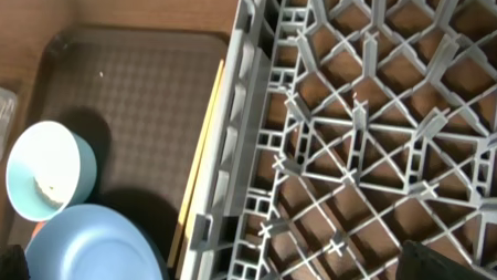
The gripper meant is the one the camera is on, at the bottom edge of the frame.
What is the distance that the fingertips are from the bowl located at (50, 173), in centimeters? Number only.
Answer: 42.8
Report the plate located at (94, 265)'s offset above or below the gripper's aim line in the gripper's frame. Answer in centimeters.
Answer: 24.1 down
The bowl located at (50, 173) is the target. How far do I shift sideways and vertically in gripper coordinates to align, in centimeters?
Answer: 21.7 left / 15.7 down
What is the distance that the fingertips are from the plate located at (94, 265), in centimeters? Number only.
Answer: 38.2
